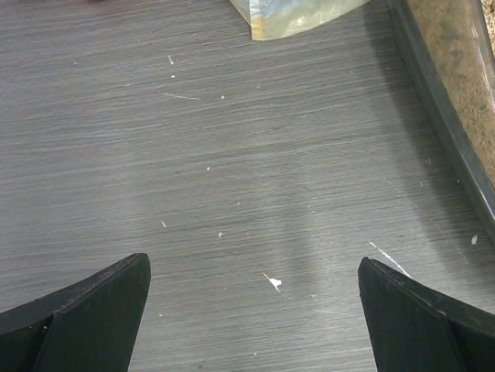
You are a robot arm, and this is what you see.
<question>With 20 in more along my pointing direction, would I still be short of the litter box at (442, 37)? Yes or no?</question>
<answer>no</answer>
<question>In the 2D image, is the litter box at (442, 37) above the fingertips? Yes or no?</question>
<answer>yes</answer>
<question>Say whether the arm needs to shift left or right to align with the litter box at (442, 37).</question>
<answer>right</answer>
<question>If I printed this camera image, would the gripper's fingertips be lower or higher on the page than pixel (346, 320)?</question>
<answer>higher</answer>
